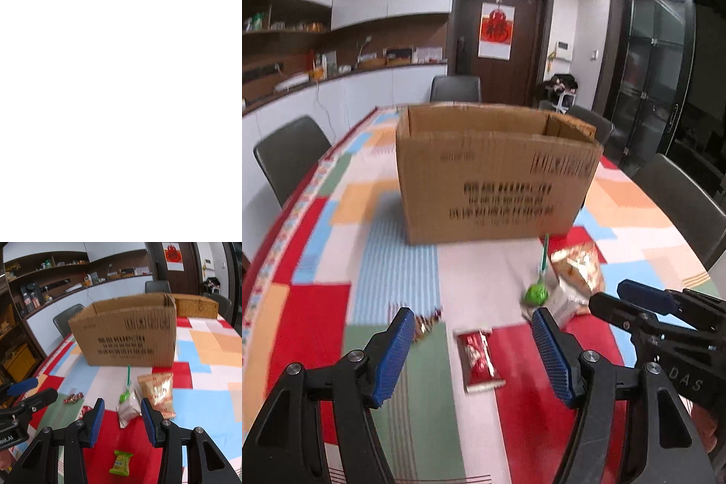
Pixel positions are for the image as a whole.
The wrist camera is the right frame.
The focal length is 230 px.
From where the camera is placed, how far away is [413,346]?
19.8 cm

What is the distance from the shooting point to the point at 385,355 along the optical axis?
0.248 ft

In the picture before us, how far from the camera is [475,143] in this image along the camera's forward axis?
0.203 m

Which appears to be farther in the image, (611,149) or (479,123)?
(611,149)

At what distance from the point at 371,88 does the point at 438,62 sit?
0.611 metres

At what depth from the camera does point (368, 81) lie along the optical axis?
4.597 feet

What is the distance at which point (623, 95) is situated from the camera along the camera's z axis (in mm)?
1338

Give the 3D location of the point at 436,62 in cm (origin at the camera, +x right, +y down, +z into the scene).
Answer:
(-37.2, -154.1, 147.8)

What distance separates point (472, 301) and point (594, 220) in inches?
10.88

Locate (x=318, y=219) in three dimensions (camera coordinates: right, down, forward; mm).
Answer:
(-276, -41, 311)

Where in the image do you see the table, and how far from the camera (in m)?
(301,324), 0.186 m

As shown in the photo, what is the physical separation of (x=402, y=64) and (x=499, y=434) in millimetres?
2169

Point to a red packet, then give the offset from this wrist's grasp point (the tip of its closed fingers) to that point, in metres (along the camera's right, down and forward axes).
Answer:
[478, 359], offset (0.002, 0.060, 0.051)

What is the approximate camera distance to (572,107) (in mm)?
917

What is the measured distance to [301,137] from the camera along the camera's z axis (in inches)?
23.98

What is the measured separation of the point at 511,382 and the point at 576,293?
0.367ft

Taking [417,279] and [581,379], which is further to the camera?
[417,279]

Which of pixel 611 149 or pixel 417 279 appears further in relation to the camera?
pixel 611 149

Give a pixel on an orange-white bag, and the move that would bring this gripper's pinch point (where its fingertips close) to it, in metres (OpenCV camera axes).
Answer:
(578, 267), offset (0.113, -0.014, 0.112)

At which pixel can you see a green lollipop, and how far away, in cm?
(537,292), 23.3 cm

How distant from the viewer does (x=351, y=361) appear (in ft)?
0.218

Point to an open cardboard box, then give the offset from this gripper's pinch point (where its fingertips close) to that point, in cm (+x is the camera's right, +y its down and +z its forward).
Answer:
(494,175), offset (1.8, -11.1, 10.5)
